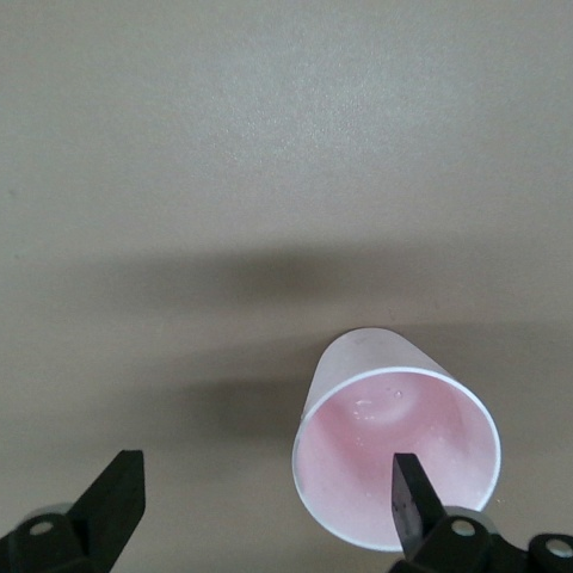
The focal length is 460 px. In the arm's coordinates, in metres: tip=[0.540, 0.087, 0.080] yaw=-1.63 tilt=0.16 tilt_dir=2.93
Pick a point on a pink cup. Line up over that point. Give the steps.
Pink cup: pixel (381, 400)
Spot straight below the gripper: (282, 372)
Error right in the image ≈ 0.051 m
Error up in the image ≈ -0.013 m
Image right, in the arm's axes = (cos(yaw), sin(yaw)) = (cos(-1.63), sin(-1.63)) = (-0.059, -0.998)
Image up, in the arm's axes = (-sin(yaw), cos(yaw)) = (0.998, -0.059)
Move = error right * image right + error up * image up = 0.051 * (-0.059, -0.998) + (-0.013) * (0.998, -0.059) = (-0.016, -0.050) m
New position = tip + move = (0.540, 0.087) + (-0.016, -0.050) = (0.524, 0.037) m
Length of the move = sqrt((-0.016)^2 + (-0.050)^2) = 0.052 m
Lined up already (within 0.02 m)? 0.052 >= 0.02, so no
